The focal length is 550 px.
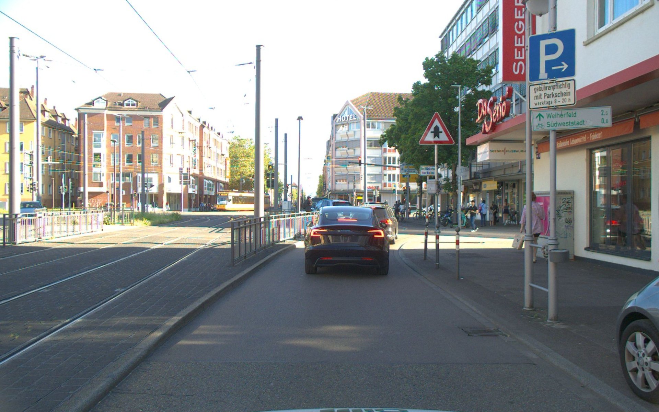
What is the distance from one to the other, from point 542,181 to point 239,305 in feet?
37.0

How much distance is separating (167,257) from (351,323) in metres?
8.70

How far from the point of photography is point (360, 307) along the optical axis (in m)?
8.21

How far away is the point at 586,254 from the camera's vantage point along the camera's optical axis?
13825 mm

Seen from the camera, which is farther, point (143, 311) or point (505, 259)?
point (505, 259)

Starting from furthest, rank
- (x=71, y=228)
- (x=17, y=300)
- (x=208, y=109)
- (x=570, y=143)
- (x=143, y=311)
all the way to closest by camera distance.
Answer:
(x=208, y=109), (x=71, y=228), (x=570, y=143), (x=17, y=300), (x=143, y=311)

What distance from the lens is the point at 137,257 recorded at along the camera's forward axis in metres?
14.3

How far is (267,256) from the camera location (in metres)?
14.5

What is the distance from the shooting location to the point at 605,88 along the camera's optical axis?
974 cm

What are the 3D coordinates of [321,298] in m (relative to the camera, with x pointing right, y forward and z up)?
(-0.22, 9.05, -1.49)

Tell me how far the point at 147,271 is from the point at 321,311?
5.26 metres

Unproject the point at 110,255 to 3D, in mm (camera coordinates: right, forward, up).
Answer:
(-5925, 14634, -1344)

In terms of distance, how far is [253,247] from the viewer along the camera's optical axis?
14.5 metres

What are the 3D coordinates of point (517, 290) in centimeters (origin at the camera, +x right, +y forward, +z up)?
(315, 955, -145)

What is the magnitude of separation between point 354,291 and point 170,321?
388 centimetres

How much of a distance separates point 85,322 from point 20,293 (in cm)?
287

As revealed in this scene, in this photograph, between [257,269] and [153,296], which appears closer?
[153,296]

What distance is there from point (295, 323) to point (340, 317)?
0.71 metres

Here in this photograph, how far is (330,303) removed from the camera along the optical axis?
860 centimetres

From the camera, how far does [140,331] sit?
6137mm

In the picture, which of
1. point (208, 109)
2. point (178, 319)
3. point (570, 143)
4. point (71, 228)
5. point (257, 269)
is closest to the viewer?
point (178, 319)

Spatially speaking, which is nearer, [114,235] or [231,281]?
[231,281]

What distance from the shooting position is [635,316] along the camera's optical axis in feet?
15.2
